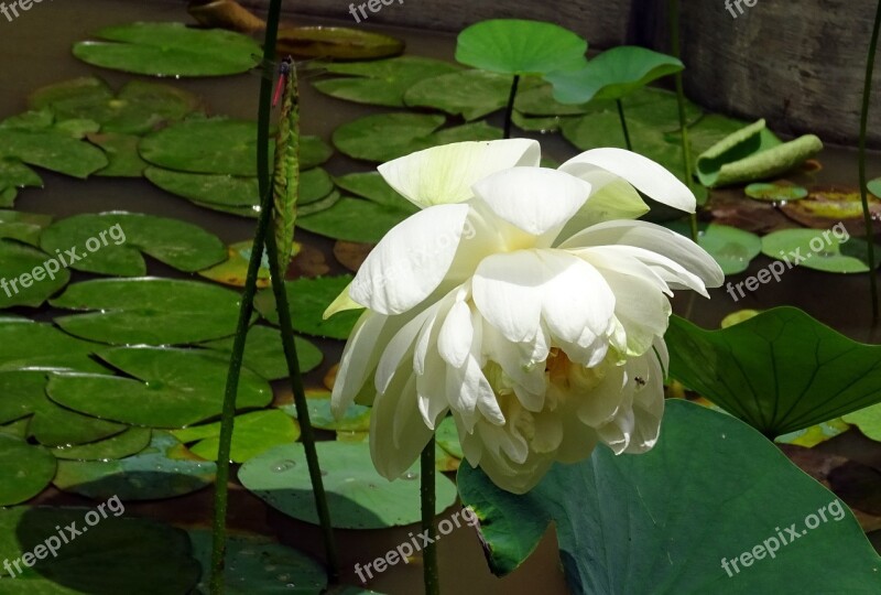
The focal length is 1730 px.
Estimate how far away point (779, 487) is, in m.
1.11
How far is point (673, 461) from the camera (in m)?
1.13
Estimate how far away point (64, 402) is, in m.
1.49
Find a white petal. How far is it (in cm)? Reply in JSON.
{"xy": [455, 169], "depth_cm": 91.5}
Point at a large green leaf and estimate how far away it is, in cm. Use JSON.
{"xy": [156, 387], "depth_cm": 153.8}
